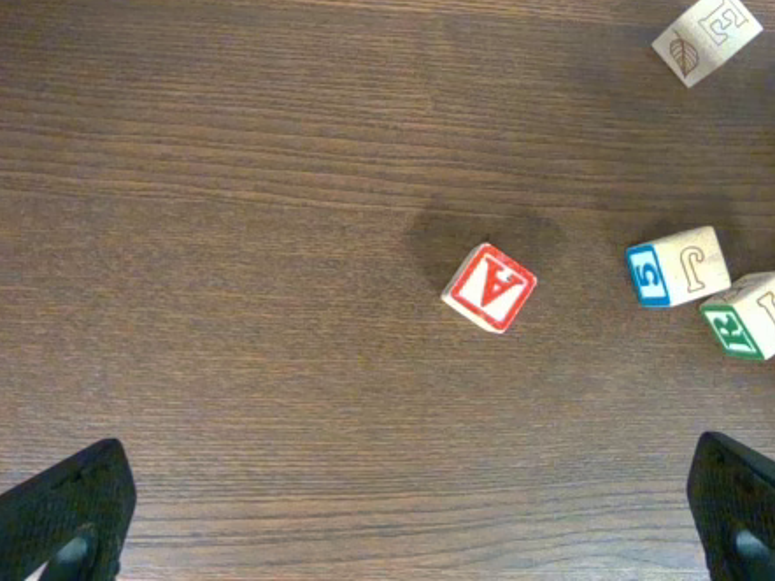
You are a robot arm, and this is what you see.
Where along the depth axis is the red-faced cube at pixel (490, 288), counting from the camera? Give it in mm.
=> approximately 252 mm
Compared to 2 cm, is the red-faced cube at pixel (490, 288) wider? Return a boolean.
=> true
